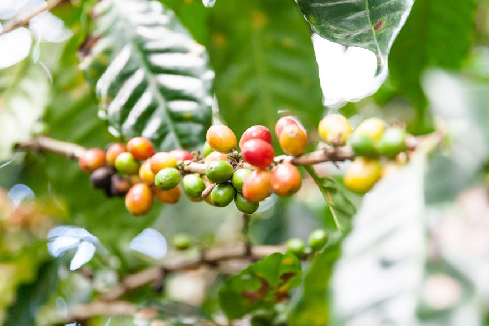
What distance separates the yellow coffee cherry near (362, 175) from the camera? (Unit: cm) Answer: 27.9 centimetres
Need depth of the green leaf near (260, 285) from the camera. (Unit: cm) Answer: 37.5 centimetres
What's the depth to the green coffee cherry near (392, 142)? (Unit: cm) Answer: 26.7 centimetres
